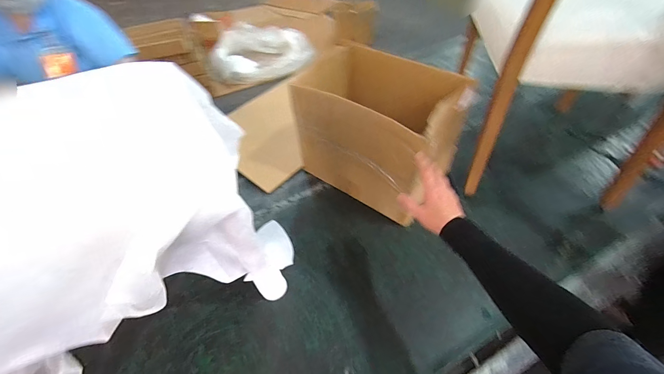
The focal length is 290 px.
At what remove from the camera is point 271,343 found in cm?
70.1

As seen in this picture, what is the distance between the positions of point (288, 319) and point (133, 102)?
2.051 ft

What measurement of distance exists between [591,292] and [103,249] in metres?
1.120

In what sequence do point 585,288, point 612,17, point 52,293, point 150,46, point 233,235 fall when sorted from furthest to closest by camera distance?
point 150,46 > point 585,288 > point 612,17 > point 233,235 > point 52,293

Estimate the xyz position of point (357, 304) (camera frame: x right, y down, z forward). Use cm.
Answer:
(6.6, 30.5, 75.3)

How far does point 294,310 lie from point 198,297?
0.861 feet

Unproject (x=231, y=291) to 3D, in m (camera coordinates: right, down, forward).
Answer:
(-0.275, 0.286, 0.788)

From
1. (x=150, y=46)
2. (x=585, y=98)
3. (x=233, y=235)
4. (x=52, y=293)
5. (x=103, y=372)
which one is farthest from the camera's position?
(x=150, y=46)

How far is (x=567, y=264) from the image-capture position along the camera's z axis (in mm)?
796

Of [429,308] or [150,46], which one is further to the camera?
[150,46]

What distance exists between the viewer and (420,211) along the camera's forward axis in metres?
0.535

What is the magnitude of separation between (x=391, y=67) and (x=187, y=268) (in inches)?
30.58

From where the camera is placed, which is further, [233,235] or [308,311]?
[308,311]

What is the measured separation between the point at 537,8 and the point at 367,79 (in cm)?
51.3

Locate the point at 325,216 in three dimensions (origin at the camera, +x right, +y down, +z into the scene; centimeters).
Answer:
(-2.0, 9.5, 92.7)

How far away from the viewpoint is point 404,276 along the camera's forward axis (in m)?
0.799

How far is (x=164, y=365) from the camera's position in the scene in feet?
2.216

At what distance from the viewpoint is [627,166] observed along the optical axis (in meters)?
0.913

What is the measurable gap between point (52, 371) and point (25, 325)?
1.204 feet

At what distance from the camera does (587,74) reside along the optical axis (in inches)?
28.72

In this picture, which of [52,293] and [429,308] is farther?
[429,308]

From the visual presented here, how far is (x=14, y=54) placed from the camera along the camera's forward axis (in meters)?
0.839

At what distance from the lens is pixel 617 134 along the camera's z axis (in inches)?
39.13
